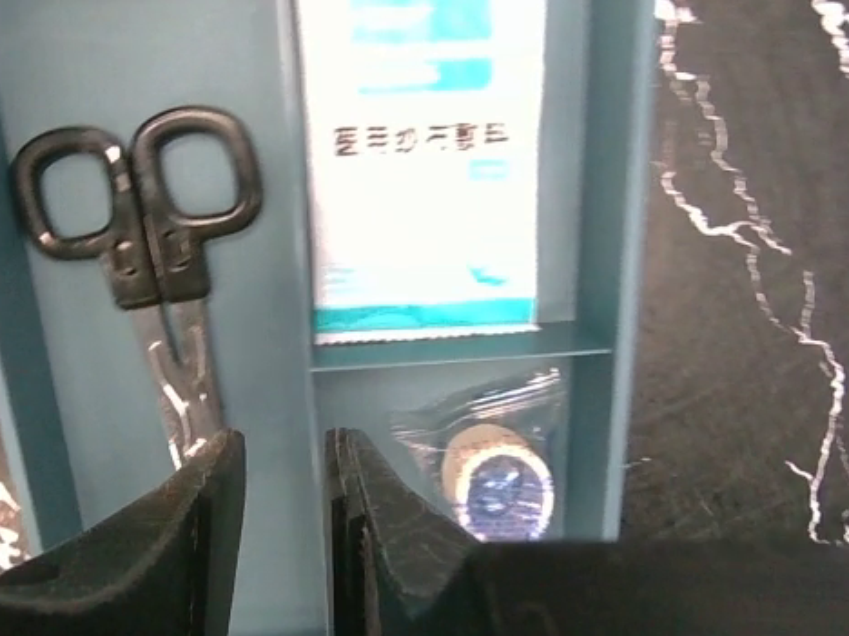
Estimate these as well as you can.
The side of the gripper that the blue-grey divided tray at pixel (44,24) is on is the left.
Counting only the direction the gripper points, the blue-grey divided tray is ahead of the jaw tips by 9.0 centimetres.
